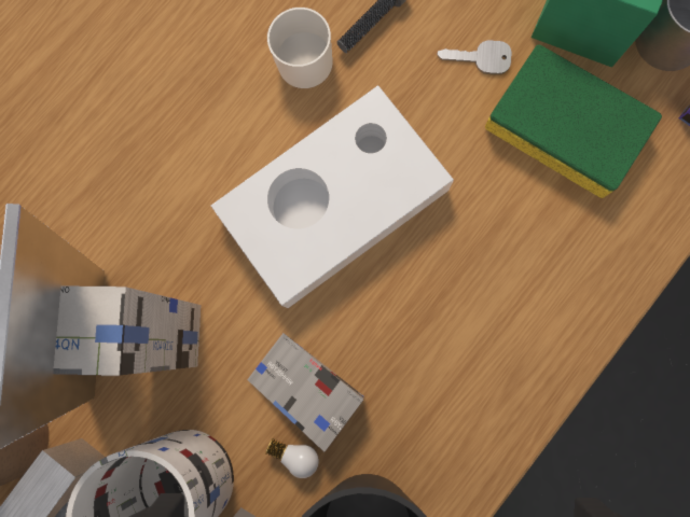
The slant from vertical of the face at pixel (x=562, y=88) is 90 deg.
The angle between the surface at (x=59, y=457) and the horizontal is 89 deg.
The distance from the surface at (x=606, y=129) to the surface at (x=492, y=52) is 102 mm.
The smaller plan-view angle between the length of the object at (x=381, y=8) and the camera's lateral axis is 46 deg.
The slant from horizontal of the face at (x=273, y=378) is 22 deg.
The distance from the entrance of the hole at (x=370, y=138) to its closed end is 26 mm.
